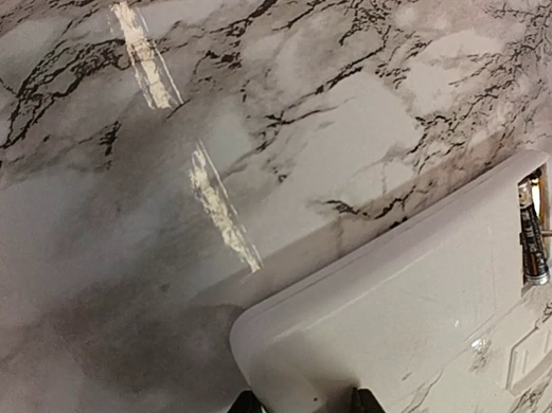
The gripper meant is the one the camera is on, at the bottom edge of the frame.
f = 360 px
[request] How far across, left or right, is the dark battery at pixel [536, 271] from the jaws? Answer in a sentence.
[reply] In the left-right direction, the dark battery is displaced from the claw by 8.9 cm to the right.
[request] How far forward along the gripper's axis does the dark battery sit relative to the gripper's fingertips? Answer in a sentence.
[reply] In the pointing direction, the distance still to close between the jaws and the dark battery is 3.6 cm.
